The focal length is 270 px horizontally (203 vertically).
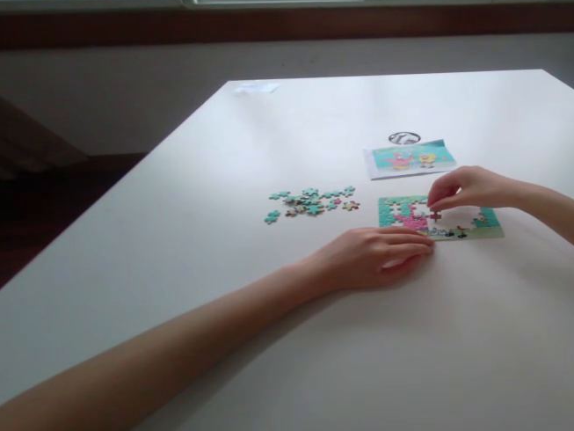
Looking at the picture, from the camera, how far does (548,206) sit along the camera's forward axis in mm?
182

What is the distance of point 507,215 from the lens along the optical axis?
0.886ft

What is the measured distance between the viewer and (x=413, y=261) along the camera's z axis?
0.842ft

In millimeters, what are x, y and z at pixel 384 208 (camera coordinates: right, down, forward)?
(123, -13, 350)

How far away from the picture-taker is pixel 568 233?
6.97 inches

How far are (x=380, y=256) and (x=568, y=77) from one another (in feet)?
5.776

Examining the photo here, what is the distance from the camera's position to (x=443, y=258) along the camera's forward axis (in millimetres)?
259

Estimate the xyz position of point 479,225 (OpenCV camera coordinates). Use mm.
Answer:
(225, 15, 276)

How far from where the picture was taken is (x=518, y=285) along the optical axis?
8.02 inches

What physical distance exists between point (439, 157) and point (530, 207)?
23.9 centimetres

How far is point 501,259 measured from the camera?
23.4 centimetres

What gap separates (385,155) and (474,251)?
27.2 centimetres

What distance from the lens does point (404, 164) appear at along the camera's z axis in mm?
410

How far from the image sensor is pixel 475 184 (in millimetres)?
237

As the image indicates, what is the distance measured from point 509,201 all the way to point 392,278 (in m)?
0.157

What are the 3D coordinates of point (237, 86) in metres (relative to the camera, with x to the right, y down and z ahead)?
(-0.116, -0.469, 0.879)
